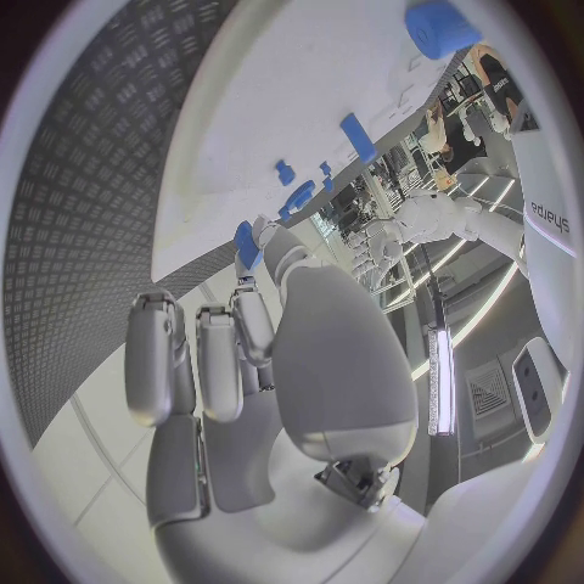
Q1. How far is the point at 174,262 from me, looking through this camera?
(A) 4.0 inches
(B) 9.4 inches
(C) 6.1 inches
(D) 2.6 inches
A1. C

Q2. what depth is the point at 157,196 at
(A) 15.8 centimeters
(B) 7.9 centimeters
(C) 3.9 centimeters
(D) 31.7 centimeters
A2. B

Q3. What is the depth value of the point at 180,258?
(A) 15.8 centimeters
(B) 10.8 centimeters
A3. A

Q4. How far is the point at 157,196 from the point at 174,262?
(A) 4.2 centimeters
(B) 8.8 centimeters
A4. B

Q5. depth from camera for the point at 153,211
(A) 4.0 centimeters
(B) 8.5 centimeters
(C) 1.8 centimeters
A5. B

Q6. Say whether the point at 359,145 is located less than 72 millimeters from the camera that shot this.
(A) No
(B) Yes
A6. A

